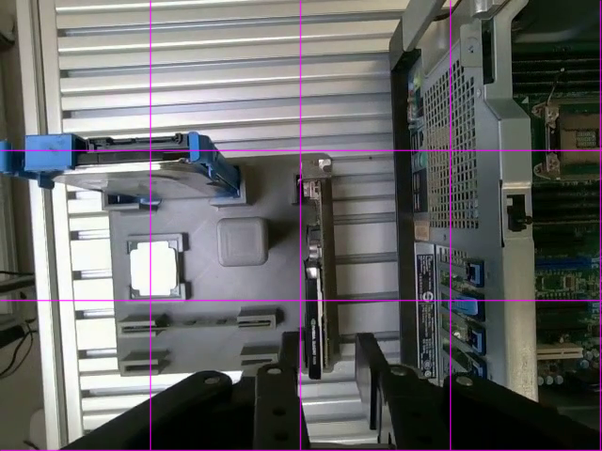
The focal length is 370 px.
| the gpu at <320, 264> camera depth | 28.9 centimetres |
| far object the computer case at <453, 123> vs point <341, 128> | Point <341, 128> |
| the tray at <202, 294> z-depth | 35.7 centimetres |
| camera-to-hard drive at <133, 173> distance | 21.9 centimetres |
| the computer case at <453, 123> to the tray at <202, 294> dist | 26.3 centimetres |
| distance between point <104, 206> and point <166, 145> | 14.8 centimetres |
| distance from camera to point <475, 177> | 22.4 centimetres |
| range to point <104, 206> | 31.9 centimetres |
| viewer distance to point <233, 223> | 21.9 centimetres |
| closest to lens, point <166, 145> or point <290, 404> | Point <290, 404> |
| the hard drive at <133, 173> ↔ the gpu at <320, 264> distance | 14.8 centimetres |
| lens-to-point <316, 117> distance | 36.5 centimetres |
